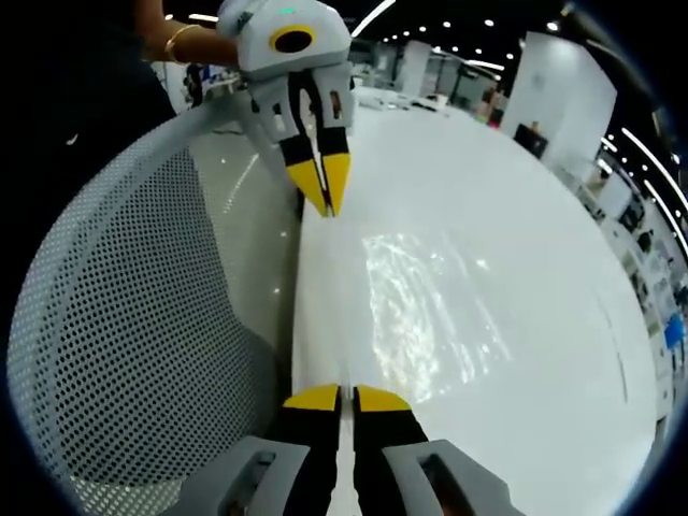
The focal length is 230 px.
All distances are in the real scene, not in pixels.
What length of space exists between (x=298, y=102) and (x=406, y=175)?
24.1 cm

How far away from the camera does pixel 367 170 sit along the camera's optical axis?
0.326 m

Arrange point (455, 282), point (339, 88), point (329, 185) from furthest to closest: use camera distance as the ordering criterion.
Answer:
1. point (455, 282)
2. point (329, 185)
3. point (339, 88)

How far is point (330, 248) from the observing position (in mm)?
224

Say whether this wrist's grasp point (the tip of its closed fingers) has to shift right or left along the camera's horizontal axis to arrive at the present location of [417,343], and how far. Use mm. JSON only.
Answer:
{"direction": "right", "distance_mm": 49}

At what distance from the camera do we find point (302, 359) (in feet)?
0.519

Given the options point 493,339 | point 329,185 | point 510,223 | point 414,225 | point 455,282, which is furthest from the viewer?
point 510,223

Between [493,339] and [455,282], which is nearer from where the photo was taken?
[493,339]

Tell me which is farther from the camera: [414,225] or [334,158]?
[414,225]

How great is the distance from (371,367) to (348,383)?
2.1 cm

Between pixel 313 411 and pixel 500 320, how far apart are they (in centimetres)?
21.0

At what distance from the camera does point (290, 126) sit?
130mm

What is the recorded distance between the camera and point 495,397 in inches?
5.74

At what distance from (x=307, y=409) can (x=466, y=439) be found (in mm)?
146

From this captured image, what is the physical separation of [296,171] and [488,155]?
2.089ft

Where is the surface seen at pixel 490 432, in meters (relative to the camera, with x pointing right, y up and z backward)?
(0.125, -0.139, -0.126)

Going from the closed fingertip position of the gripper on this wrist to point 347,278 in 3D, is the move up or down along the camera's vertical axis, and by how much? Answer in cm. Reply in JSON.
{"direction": "up", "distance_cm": 4.7}

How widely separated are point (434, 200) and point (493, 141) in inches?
28.65

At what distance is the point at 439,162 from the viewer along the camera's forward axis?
387 millimetres

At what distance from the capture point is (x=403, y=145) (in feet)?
1.361

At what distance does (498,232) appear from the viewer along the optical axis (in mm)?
278

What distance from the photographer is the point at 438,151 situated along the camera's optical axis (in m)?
0.430

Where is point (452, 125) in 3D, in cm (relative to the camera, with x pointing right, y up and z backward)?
(39.6, 53.9, -64.8)

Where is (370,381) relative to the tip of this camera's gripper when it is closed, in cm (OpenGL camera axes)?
(0.7, -2.7, -2.6)

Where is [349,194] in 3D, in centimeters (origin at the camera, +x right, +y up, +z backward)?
(0.6, 9.8, -28.2)

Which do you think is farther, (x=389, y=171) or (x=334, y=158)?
(x=389, y=171)

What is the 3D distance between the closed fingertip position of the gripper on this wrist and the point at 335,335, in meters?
0.049
